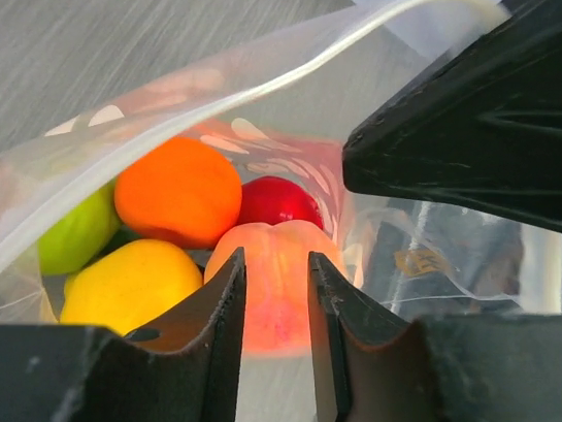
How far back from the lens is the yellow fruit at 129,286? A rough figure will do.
approx. 22 centimeters
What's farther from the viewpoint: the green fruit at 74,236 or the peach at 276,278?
the green fruit
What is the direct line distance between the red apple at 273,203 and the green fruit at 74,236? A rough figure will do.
approx. 12 centimeters
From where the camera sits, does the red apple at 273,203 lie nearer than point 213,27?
yes
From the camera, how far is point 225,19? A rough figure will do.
approx. 39 centimeters
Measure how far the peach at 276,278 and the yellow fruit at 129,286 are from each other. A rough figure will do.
approx. 8 centimeters
